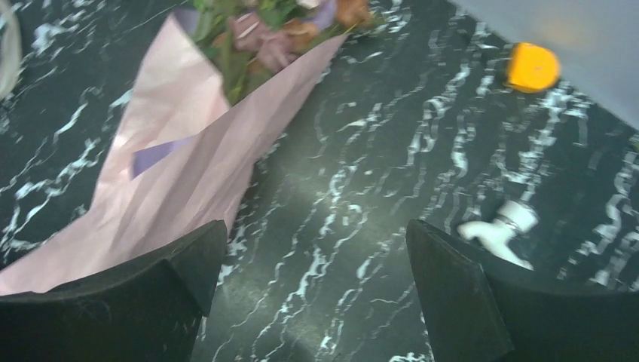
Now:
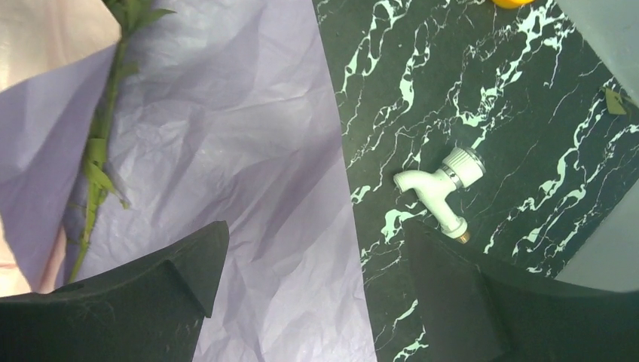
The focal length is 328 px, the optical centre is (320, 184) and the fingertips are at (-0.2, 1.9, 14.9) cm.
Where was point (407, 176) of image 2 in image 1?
[469, 227]
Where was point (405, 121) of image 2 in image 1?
[462, 183]
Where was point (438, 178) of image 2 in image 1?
[497, 226]
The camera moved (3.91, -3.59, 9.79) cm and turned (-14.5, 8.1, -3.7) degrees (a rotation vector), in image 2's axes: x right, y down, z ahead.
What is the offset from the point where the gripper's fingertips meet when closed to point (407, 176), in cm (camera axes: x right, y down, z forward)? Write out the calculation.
Same point in image 1: (469, 227)
Lens distortion: small
Without the rotation = (469, 227) rotated by (14.5, -8.1, 3.7) degrees = (415, 151)
Parallax in y = 151 - 176 = -25 px
Pixels from centre = 151 - 184 = -33 px
Depth = (focal length * move down - pixels from centre * move ahead) / parallax = (328 * (-3.59) - (-33) * 9.79) / (-25) = (-1177.52 - (-323.07)) / (-25) = -854.45 / (-25) = 34.2 cm
Right of the camera = (x - centre x) * depth / focal length = (407 - 320) * 34.2 / 328 = 9.1 cm
Down from the camera = (y - centre y) * depth / focal length = (176 - 184) * 34.2 / 328 = -0.8 cm
Offset = (right, down, depth) - fingertips = (9.1, -0.8, 34.2) - (-0.2, 1.9, 14.9) = (9.3, -2.7, 19.3) cm
Between the fingers? no
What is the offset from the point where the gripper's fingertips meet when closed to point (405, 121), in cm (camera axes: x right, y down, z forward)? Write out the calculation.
Same point in image 1: (462, 183)
Lens distortion: small
Without the rotation = (462, 183) rotated by (14.5, -8.1, 3.7) degrees = (415, 108)
Parallax in y = 108 - 121 = -13 px
Pixels from centre = 108 - 184 = -76 px
Depth = (focal length * move down - pixels from centre * move ahead) / parallax = (328 * (-3.59) - (-76) * 9.79) / (-13) = (-1177.52 - (-744.04)) / (-13) = -433.48 / (-13) = 33.3 cm
Right of the camera = (x - centre x) * depth / focal length = (405 - 320) * 33.3 / 328 = 8.6 cm
Down from the camera = (y - centre y) * depth / focal length = (121 - 184) * 33.3 / 328 = -6.4 cm
Offset = (right, down, depth) - fingertips = (8.6, -6.4, 33.3) - (-0.2, 1.9, 14.9) = (8.8, -8.3, 18.4) cm
Between the fingers? no
